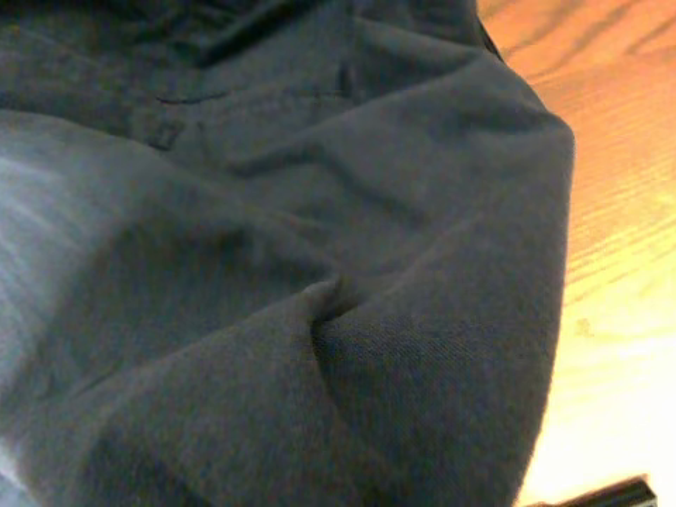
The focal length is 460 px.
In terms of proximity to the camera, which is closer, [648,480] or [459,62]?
[459,62]

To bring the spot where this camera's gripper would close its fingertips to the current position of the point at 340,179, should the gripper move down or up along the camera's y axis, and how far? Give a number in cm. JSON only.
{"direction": "up", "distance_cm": 7.7}

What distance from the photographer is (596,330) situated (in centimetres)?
34.2

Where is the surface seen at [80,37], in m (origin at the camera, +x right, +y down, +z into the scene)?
(-0.136, -0.115, 0.253)

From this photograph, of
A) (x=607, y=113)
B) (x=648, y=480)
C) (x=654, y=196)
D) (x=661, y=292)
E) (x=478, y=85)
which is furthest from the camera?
(x=648, y=480)

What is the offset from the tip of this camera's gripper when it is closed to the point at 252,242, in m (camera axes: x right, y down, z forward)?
(-0.055, -0.040, 0.168)

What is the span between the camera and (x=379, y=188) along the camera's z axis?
259 mm

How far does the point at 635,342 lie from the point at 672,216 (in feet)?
0.352

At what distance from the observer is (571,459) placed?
391 mm

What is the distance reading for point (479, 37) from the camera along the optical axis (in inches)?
9.96

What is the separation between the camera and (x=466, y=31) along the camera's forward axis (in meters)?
0.252

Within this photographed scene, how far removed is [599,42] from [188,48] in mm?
242

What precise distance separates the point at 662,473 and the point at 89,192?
0.533 m

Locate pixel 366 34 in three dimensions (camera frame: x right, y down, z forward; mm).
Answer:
(17, -121, 251)

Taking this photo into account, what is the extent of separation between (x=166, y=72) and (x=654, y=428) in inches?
18.84

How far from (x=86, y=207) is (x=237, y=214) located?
8.1 cm

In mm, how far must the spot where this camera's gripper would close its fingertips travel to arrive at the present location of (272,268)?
172

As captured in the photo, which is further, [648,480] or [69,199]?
[648,480]

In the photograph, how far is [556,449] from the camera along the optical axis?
1.262 ft

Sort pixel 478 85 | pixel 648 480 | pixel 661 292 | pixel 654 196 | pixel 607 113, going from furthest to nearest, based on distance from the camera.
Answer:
pixel 648 480
pixel 661 292
pixel 654 196
pixel 607 113
pixel 478 85

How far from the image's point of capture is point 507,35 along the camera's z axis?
258 millimetres

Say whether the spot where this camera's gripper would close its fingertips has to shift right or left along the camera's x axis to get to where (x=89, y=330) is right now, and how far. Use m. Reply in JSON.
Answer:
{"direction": "left", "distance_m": 0.146}

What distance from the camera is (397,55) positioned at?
253mm

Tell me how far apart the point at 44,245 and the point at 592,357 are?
1.273 ft

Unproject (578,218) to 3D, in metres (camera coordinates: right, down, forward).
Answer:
(0.168, -0.024, 0.305)

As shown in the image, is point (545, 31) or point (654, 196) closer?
point (545, 31)

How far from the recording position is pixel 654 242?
31.8cm
